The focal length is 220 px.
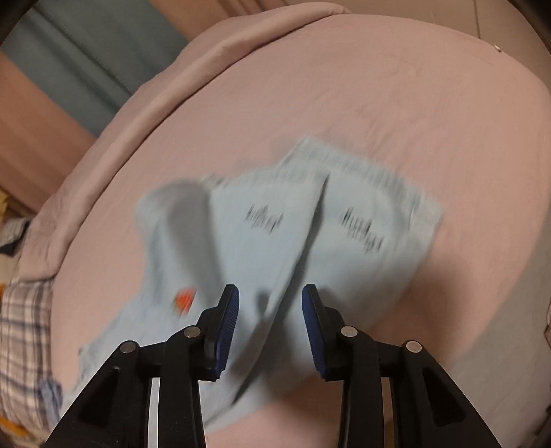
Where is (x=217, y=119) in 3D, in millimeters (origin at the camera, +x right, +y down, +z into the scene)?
(-101, -184, 352)

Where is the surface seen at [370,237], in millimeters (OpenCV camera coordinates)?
(63, 9, 139)

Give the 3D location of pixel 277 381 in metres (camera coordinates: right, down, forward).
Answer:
(0.002, 0.108, 0.125)

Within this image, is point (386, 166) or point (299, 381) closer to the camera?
point (299, 381)

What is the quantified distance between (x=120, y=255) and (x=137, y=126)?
1.253 ft

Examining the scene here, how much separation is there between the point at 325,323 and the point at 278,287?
6.3 centimetres

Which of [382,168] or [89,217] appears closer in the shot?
[382,168]

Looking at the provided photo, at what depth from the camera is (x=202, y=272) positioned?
165mm

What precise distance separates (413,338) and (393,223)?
79 millimetres

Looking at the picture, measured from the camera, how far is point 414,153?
6.41 inches

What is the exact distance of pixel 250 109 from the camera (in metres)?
0.313

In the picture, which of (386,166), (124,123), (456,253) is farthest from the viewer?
(124,123)

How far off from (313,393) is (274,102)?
34.0 centimetres

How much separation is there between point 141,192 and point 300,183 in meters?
0.357

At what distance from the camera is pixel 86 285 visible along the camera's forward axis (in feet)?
1.228

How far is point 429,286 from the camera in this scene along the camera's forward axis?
117 mm

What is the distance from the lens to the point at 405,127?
0.177m

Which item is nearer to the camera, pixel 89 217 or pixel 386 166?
pixel 386 166

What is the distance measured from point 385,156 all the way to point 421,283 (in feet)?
0.374

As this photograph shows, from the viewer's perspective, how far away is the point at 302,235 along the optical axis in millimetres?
150

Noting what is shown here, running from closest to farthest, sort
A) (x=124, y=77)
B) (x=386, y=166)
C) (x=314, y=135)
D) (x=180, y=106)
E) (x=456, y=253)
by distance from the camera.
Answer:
1. (x=456, y=253)
2. (x=386, y=166)
3. (x=314, y=135)
4. (x=180, y=106)
5. (x=124, y=77)

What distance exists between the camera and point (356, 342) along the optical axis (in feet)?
0.225

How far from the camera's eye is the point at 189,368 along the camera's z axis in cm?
5.7
